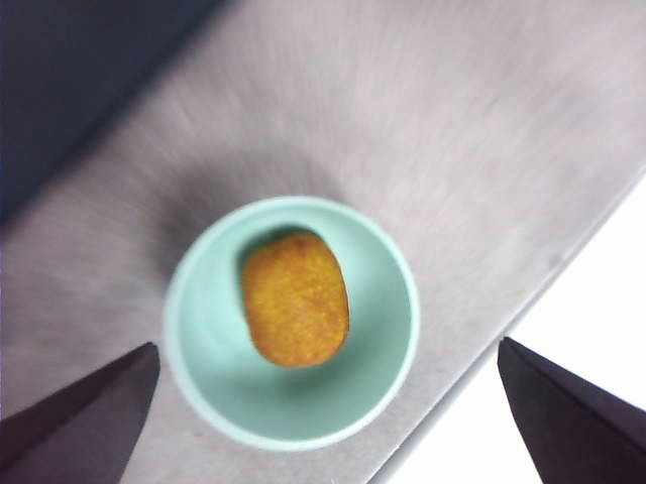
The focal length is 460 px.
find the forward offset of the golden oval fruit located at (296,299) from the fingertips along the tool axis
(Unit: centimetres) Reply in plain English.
The along-axis distance from the fingertips to the golden oval fruit located at (296,299) works out to 10.1 centimeters.

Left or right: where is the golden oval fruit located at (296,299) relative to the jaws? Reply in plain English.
From the hand's current position, the golden oval fruit located at (296,299) is to the left.

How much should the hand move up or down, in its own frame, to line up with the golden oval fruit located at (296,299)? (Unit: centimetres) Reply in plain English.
The gripper's vertical error to the golden oval fruit located at (296,299), expressed in its own frame, is 3.7 centimeters down.

